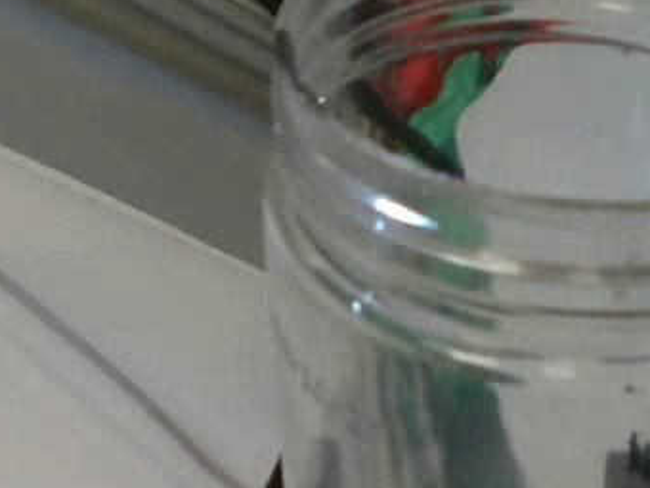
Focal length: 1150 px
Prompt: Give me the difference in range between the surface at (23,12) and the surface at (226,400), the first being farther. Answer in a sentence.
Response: The additional distance from the camera to the surface at (23,12), beyond the surface at (226,400), is 21 cm.

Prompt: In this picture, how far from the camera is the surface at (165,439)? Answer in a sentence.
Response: The distance from the camera to the surface at (165,439) comes out to 74 cm.

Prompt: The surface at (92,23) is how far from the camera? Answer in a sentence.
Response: The surface at (92,23) appears at a camera distance of 104 cm.

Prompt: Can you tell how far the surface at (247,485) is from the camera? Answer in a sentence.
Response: As far as I can tell, the surface at (247,485) is 74 cm from the camera.

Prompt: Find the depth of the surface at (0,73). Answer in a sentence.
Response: From the viewpoint of this photo, the surface at (0,73) is 92 cm away.

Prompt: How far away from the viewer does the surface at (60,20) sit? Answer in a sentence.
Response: The surface at (60,20) is at a depth of 102 cm.

